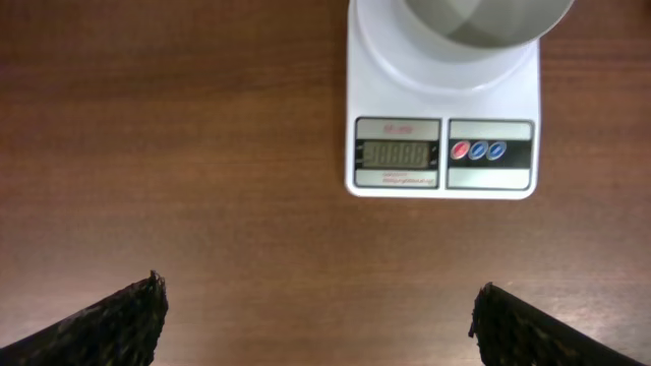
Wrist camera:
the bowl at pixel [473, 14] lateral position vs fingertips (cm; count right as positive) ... +11
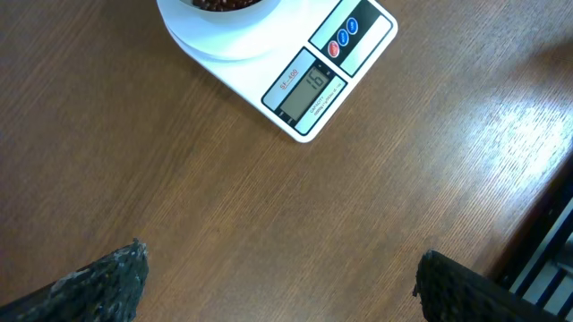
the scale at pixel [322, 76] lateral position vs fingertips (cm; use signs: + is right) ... +4
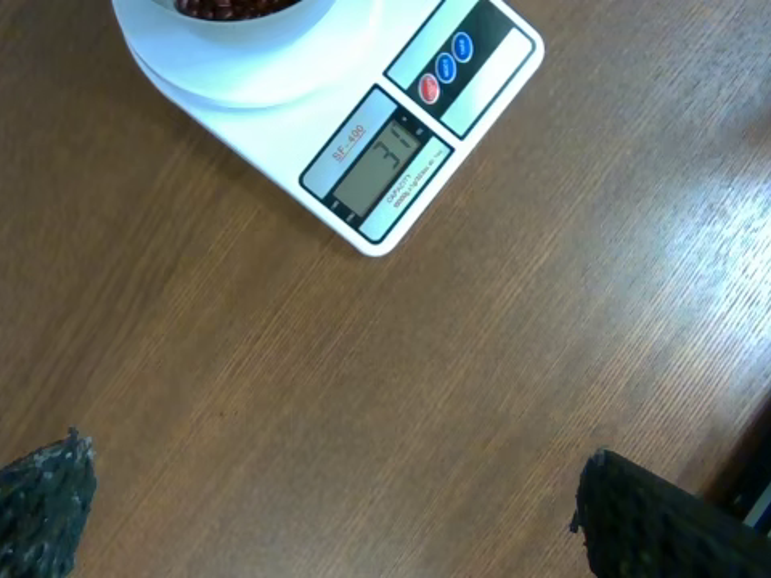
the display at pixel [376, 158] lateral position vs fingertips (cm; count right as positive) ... +2
